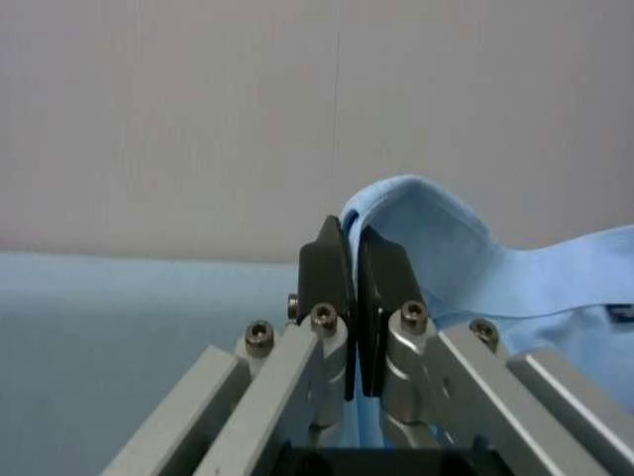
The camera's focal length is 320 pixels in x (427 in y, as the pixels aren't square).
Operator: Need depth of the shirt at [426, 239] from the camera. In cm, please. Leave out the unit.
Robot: 16.2
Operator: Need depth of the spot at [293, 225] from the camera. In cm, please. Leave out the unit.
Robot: 62.7
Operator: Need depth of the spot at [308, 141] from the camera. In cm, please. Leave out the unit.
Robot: 58.2
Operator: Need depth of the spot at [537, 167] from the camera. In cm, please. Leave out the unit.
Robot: 61.9
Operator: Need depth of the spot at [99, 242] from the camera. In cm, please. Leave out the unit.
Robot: 61.2
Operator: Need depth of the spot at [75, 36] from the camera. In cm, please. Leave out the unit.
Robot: 51.0
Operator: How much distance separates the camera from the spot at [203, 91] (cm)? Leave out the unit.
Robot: 54.7
